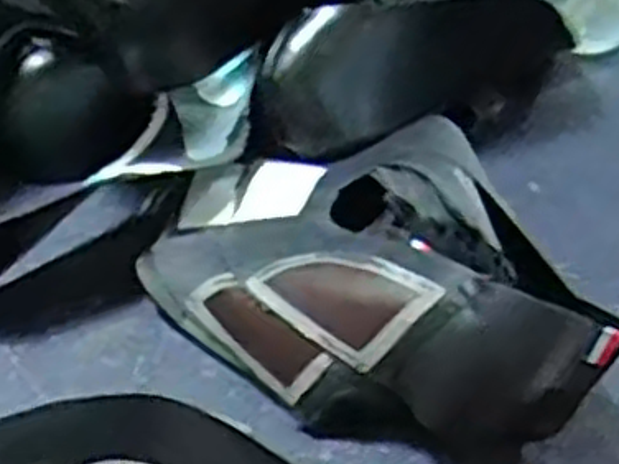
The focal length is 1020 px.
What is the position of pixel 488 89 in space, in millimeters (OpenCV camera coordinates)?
(103, -82, 585)

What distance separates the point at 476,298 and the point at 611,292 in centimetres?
13.8

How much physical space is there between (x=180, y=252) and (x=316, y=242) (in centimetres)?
6.8

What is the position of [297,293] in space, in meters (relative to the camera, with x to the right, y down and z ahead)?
(-0.004, 0.025, 0.414)

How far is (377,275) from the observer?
1.308 ft

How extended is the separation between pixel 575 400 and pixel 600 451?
0.046 meters

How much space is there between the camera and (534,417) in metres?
0.371

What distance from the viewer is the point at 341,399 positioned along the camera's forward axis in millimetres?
396

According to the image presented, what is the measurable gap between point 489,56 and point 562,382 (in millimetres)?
258

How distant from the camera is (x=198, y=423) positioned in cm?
40.4

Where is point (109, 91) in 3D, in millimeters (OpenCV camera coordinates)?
(-104, -74, 561)

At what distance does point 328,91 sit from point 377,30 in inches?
1.66

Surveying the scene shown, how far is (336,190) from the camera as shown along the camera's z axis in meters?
0.482

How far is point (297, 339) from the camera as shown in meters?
0.406

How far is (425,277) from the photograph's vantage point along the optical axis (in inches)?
15.18

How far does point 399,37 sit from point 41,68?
186 mm

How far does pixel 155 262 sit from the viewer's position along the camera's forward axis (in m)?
0.472

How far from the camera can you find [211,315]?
443 mm
